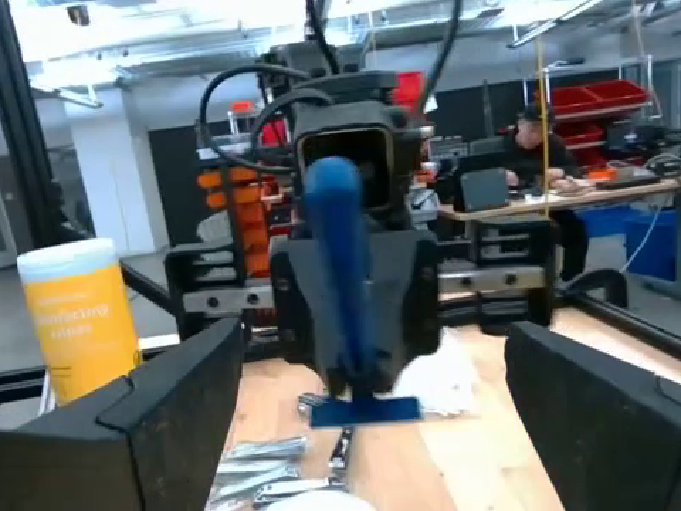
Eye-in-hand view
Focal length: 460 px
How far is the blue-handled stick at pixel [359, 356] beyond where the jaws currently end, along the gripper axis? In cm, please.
That'd be 3.4 cm.

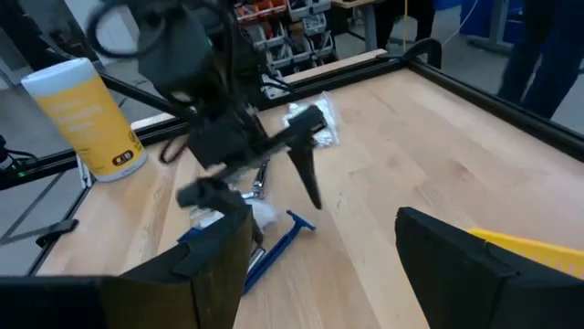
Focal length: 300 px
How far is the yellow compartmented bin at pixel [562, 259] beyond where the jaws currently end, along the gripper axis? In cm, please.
That'd be 8.5 cm.

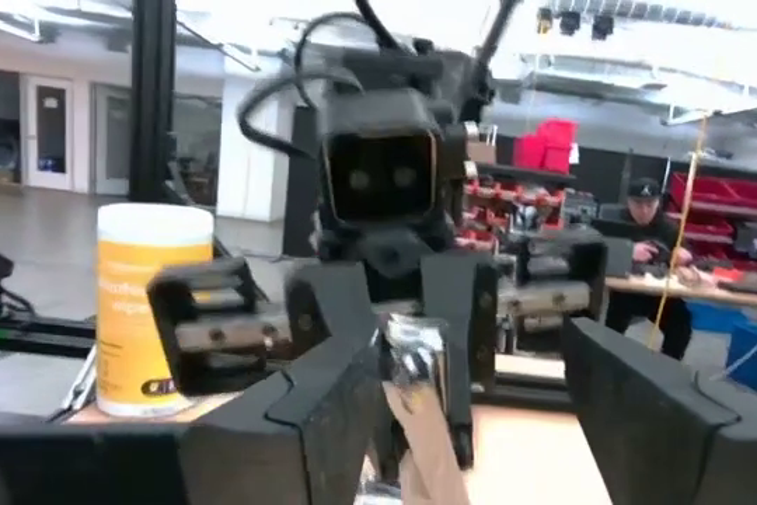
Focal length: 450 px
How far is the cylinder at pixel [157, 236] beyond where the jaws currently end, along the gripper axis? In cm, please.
That'd be 31.9 cm.

